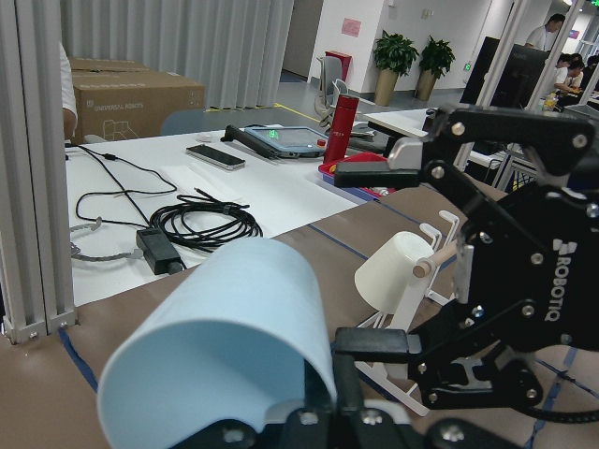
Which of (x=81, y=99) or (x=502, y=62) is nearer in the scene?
(x=502, y=62)

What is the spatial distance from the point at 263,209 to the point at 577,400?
2.324 ft

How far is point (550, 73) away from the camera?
1631 mm

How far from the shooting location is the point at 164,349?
0.525 ft

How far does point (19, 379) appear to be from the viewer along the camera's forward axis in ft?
1.405

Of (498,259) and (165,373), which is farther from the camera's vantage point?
(498,259)

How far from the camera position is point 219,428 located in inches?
4.15

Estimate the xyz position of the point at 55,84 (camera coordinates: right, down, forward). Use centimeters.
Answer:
(-21.1, -12.2, 37.2)

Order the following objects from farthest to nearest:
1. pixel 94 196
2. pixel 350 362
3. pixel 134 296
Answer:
pixel 94 196, pixel 134 296, pixel 350 362

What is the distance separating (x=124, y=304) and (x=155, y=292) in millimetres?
46

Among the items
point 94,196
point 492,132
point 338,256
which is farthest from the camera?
point 94,196

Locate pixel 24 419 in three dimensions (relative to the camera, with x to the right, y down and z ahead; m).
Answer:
(-0.253, 0.177, 0.395)

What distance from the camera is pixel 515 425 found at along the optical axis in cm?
50.9

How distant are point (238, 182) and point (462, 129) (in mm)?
990

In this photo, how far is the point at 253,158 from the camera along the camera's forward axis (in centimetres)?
131.2

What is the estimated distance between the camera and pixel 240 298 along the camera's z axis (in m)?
0.135

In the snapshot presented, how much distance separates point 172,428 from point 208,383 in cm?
2.1

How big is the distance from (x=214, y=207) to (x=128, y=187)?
209 mm

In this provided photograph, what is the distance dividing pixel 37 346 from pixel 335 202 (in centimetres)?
81.2

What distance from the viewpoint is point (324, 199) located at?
1156 millimetres

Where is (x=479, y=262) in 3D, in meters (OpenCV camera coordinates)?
(0.081, 0.016, 0.197)

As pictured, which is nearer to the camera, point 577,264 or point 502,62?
point 577,264

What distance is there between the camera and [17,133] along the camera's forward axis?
0.365m
